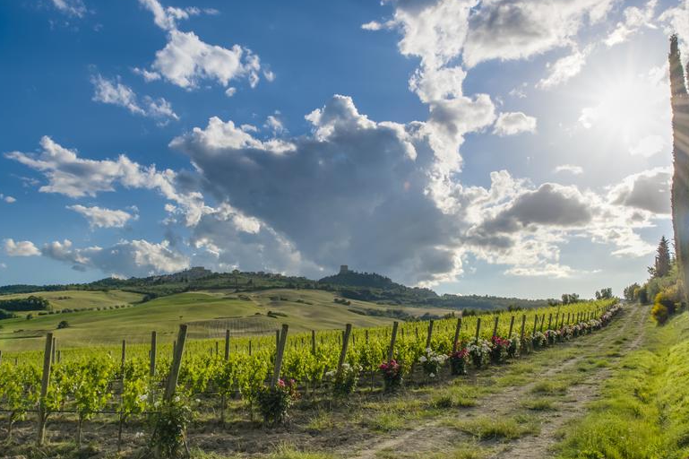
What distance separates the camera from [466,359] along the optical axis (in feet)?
59.1

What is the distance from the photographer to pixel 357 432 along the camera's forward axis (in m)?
9.80

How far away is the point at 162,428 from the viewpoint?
8276 mm

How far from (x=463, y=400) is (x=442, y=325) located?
2090 cm

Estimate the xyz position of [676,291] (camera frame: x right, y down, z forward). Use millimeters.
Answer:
(30168, 5701, 43771)

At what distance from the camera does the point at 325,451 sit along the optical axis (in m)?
8.57

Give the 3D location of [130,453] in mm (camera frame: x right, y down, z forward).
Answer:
(-4281, 4459, 8947)

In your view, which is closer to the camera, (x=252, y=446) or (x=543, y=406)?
(x=252, y=446)

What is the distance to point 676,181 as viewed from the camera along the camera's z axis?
27976 millimetres

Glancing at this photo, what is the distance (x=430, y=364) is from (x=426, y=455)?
933 cm

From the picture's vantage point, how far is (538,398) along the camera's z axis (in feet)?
39.6

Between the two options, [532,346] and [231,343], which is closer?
[532,346]

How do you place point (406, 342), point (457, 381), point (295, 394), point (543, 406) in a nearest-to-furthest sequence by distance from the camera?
point (543, 406)
point (295, 394)
point (457, 381)
point (406, 342)

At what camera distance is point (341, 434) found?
32.0 feet

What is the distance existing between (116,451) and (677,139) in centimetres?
3036

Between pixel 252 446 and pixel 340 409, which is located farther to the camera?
pixel 340 409

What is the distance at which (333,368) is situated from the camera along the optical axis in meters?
15.1

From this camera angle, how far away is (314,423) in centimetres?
1078

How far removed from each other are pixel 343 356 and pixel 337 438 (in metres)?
4.43

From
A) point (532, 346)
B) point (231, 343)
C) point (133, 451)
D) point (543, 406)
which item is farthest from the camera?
point (231, 343)

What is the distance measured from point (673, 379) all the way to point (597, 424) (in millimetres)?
6643

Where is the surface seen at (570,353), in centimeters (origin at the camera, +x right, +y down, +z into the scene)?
(1104, 612, 2335)

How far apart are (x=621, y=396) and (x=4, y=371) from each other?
56.2ft
